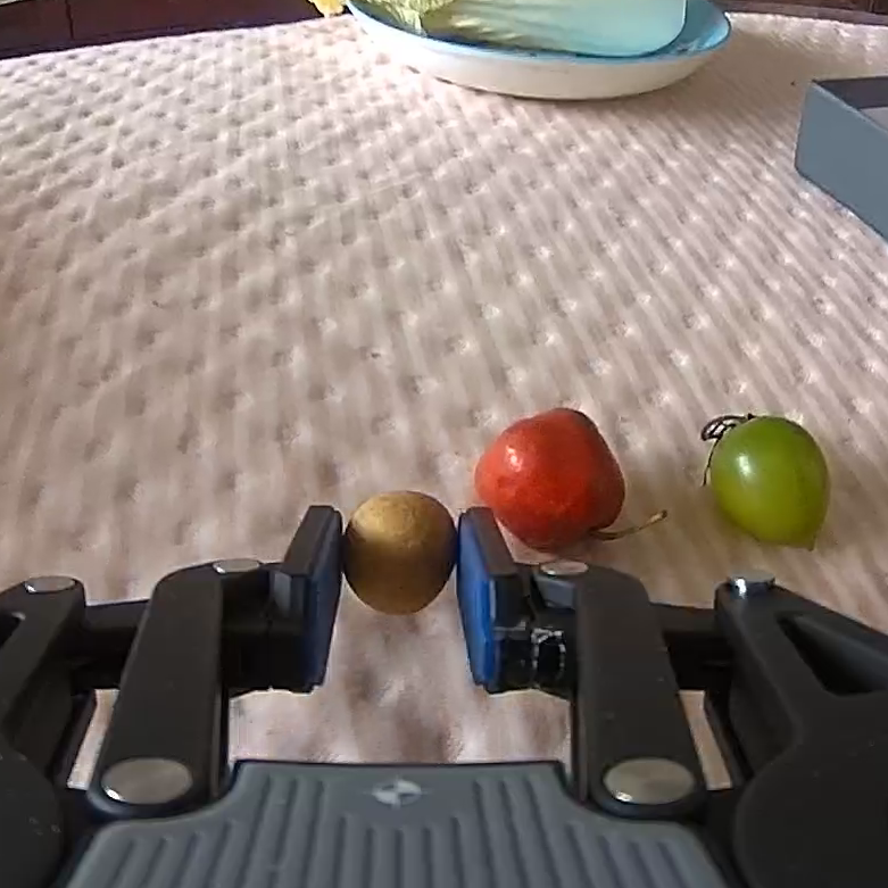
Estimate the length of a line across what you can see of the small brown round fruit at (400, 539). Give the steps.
True size ≈ 2.2 cm
Opposite edges: (400, 491), (400, 614)
Size in the image = 614 - 491 = 123 px
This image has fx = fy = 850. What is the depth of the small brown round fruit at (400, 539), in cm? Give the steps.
Distance from the camera = focal length · true size / size in the image = 850 · 2.2 / 123 = 15.2 cm
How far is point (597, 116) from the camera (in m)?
0.381
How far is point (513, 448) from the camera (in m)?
0.179
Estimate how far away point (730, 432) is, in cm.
19.0
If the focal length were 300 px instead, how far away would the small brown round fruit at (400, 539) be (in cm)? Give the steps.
Distance from the camera = focal length · true size / size in the image = 300 · 2.2 / 123 = 5.4 cm
